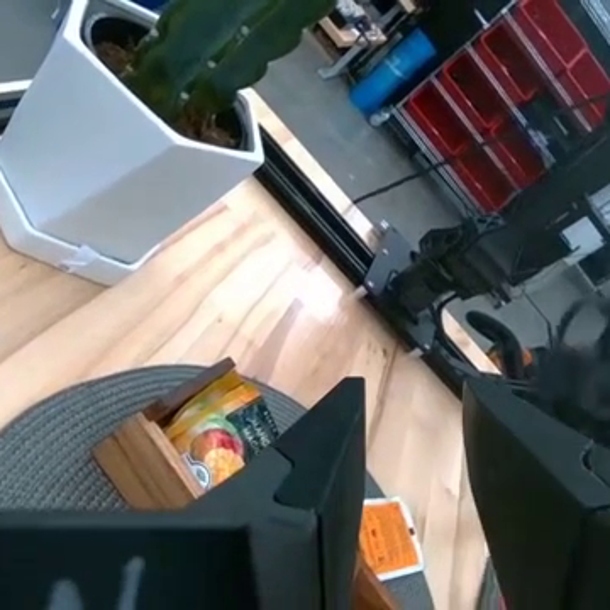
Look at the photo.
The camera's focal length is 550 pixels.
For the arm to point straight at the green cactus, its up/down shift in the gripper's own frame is 91 mm up.
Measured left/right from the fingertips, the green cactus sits 95 mm left.
